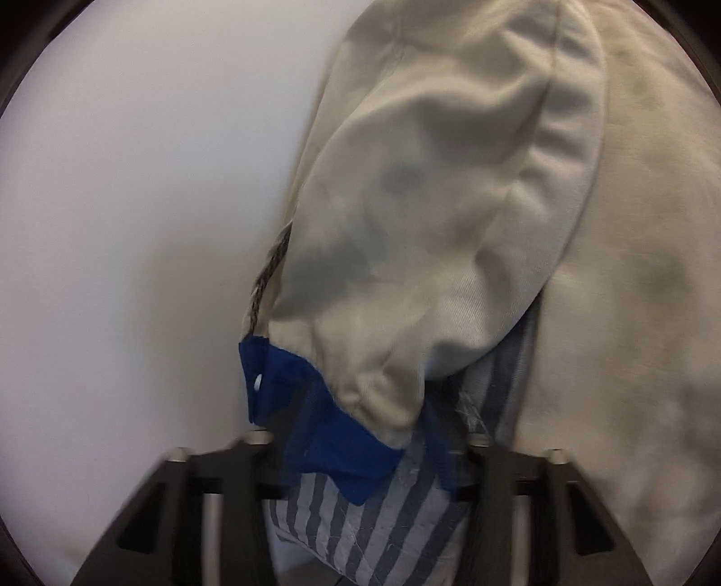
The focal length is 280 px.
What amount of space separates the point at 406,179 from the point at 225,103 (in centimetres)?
17.5

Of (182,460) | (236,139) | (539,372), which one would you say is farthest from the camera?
(236,139)

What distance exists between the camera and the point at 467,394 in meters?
0.11

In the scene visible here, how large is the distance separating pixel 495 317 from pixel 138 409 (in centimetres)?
25.7

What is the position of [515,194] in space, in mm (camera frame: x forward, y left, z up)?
(93, -63, 47)

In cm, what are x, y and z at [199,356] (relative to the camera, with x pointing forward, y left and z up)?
(20.2, 13.5, -3.9)

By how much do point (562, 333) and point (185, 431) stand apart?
280mm

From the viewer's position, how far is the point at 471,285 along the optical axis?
10.5 centimetres

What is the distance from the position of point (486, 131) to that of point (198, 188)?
196 mm

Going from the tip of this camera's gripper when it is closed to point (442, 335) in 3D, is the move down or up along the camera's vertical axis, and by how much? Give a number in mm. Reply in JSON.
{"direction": "up", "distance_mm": 26}

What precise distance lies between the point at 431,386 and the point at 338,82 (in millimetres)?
263

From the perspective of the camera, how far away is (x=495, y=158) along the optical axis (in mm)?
102

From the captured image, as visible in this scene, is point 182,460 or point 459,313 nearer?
point 182,460

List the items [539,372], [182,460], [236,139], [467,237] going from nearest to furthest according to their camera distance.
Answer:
1. [182,460]
2. [539,372]
3. [467,237]
4. [236,139]

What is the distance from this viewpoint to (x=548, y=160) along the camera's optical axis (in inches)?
3.33

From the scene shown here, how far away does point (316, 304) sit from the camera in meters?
0.17

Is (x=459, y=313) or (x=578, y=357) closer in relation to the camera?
(x=578, y=357)

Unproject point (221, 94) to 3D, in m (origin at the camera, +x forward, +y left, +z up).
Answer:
(0.154, 0.115, 0.177)

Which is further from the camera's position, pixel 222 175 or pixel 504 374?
pixel 222 175

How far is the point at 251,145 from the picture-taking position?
19.1 cm

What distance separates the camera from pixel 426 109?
0.11 metres

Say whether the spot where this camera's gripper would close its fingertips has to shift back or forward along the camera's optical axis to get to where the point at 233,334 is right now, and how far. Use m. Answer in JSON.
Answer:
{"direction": "forward", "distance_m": 0.093}

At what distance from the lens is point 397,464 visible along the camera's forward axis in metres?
0.13

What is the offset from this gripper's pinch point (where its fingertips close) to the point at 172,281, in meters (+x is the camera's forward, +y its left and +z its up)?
(0.045, 0.144, 0.058)

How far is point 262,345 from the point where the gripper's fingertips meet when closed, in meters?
0.09

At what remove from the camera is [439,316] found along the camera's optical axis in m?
0.11

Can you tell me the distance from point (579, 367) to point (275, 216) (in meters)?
0.24
